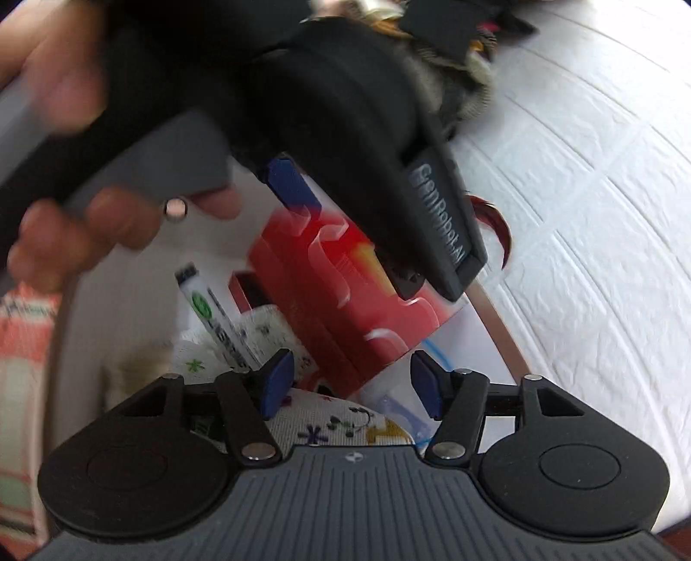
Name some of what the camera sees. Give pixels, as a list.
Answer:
- tube (216,319)

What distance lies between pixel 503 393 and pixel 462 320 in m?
0.173

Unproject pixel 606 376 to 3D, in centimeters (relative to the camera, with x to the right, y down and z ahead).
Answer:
(21.5, 8.3, 20.5)

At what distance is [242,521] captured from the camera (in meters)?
0.038

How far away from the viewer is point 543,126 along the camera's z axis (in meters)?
0.275

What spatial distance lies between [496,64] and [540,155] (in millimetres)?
155

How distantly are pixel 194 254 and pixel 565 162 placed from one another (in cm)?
36.6

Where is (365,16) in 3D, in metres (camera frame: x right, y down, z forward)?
(0.010, -0.264, 0.245)

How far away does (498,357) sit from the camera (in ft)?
0.728

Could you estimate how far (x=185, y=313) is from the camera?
22.4 centimetres

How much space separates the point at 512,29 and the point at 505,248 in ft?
0.930

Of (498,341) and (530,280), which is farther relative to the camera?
(530,280)

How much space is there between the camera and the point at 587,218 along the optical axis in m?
0.237

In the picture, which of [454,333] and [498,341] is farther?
[454,333]

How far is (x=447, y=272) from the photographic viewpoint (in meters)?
0.089

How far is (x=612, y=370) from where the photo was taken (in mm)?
202

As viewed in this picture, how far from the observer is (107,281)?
0.197m

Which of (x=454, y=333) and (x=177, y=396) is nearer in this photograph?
(x=177, y=396)
